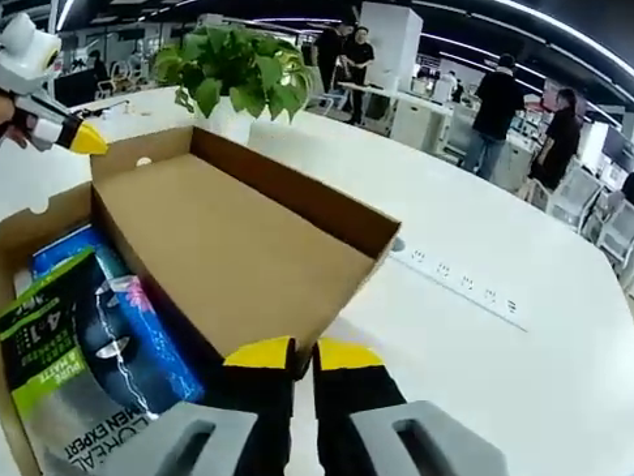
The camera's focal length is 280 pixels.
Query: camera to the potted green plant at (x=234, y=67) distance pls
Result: 0.448 m
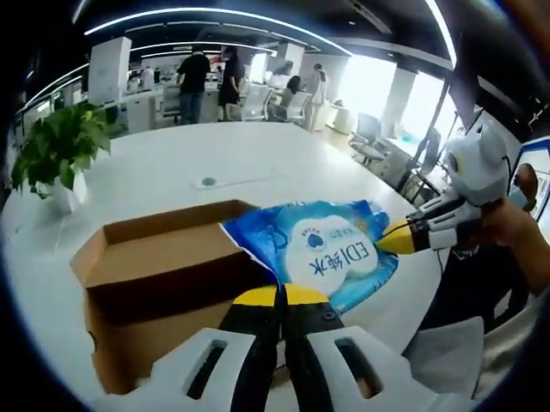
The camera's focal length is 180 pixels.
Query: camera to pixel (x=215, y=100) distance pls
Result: 2.372 m
